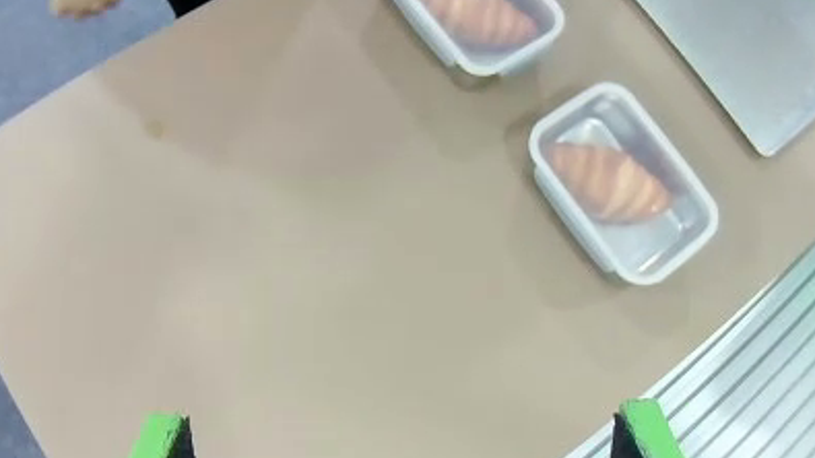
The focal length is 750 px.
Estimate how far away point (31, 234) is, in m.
0.68
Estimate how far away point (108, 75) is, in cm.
73.5
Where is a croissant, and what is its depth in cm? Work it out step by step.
Location: (607, 182)
Endpoints: (560, 143), (648, 217)
Size in pixels = sqrt((648 - 560)^2 + (217 - 143)^2) = 115 px
Actual size: about 11.9 cm
Distance from the camera = focal length * actual size / size in pixels = 750 * 11.9 / 115 = 77.6 cm
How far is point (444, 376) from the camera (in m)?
0.69
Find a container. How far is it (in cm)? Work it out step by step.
Location: (603, 116)
Endpoints: (558, 108), (682, 265)
Size in pixels = sqrt((682 - 558)^2 + (265 - 108)^2) = 200 px
Actual size: about 19.5 cm
Distance from the camera = focal length * actual size / size in pixels = 750 * 19.5 / 200 = 73.1 cm
